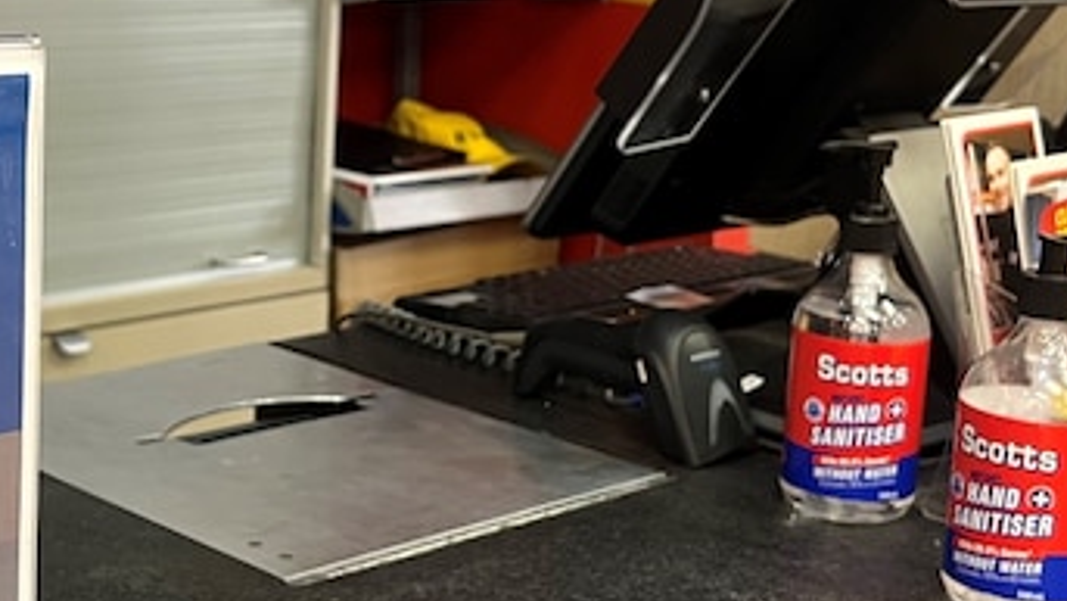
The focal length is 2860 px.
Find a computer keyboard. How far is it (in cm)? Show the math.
Location: (620, 288)
Edges: (399, 306), (813, 272)
Size in pixels = √((813 - 399)² + (306 - 272)²) = 415 px
Actual size ≈ 29.4 cm
Depth = focal length × actual size / size in pixels = 2860 × 29.4 / 415 = 202.6 cm
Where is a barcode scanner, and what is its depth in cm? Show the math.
Location: (651, 375)
Edges: (533, 328), (748, 415)
Size in pixels = √((748 - 533)² + (415 - 328)²) = 232 px
Actual size ≈ 14.2 cm
Depth = focal length × actual size / size in pixels = 2860 × 14.2 / 232 = 175.1 cm
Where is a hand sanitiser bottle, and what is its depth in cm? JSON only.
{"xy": [1031, 462], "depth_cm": 148.3}
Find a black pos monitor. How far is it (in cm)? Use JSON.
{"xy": [813, 38], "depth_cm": 173.3}
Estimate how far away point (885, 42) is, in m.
1.763
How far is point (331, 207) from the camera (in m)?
3.217
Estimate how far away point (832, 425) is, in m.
1.629
